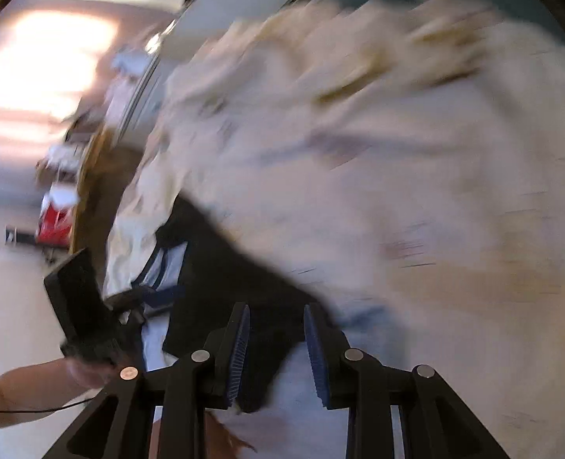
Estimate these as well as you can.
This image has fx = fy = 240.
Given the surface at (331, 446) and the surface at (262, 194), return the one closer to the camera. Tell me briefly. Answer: The surface at (331, 446) is closer to the camera.
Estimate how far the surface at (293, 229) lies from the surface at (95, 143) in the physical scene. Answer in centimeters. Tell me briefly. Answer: Roughly 112 cm.
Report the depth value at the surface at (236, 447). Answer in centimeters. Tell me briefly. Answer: Roughly 22 cm.
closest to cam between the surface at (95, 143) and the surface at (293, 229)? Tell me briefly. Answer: The surface at (293, 229), I think.
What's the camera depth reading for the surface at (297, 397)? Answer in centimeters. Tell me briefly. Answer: 19 cm, roughly.
